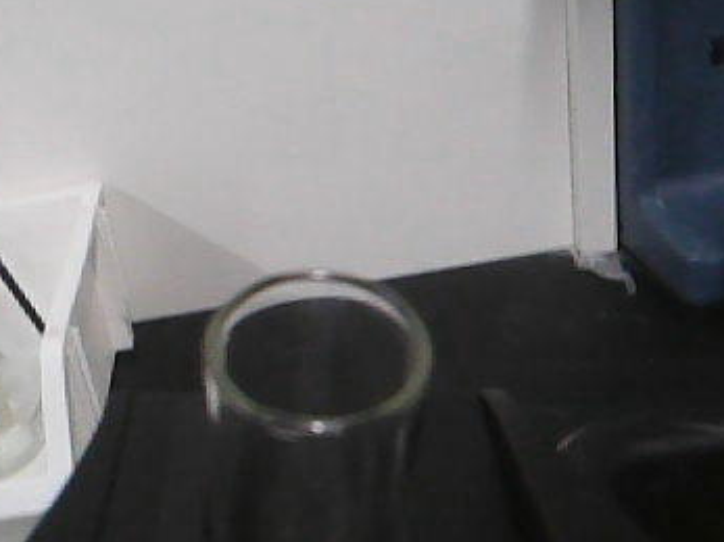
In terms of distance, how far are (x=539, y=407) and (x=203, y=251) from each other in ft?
0.818

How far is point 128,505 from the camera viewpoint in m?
0.093

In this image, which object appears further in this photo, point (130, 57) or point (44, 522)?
point (130, 57)

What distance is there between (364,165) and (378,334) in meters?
0.588

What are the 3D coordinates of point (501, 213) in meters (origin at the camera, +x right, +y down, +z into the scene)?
(0.095, -0.040, 0.715)

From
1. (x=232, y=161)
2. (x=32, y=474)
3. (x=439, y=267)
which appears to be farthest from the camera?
(x=439, y=267)

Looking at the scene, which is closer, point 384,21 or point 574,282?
point 384,21

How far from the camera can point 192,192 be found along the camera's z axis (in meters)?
0.677

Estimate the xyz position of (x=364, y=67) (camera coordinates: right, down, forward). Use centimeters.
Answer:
(0.1, -12.9, 64.7)

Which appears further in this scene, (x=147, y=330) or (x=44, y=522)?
(x=147, y=330)

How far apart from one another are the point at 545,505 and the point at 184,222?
614 mm

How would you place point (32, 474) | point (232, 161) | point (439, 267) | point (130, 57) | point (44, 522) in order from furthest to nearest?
point (439, 267) > point (232, 161) > point (130, 57) > point (32, 474) > point (44, 522)

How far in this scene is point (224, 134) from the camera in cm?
65.8

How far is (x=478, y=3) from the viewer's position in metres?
0.636

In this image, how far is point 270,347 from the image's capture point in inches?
3.89

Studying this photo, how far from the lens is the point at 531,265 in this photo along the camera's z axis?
2.352ft

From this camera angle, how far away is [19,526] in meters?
0.514

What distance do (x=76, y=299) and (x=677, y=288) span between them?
13.97 inches

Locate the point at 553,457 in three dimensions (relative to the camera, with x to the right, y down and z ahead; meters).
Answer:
(0.018, 0.017, 0.100)

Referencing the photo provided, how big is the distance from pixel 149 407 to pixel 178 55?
0.546 metres

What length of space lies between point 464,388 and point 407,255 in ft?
0.442

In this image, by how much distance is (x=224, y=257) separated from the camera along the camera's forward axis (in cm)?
70.5

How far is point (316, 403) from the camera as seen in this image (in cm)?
9.2
